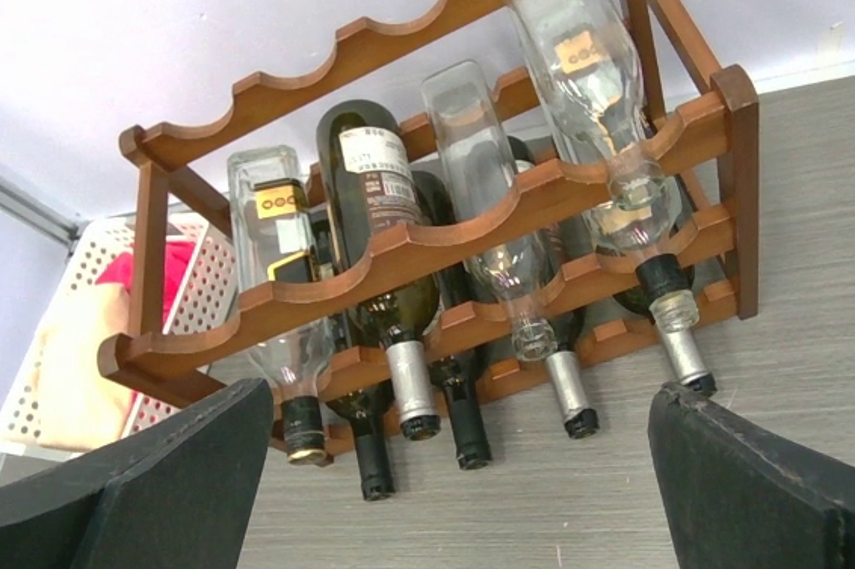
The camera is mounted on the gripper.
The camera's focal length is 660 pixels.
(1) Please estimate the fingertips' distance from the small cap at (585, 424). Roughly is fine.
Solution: roughly 0.40 m
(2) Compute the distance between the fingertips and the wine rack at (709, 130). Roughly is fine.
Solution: roughly 0.27 m
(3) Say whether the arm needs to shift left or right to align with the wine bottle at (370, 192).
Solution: left
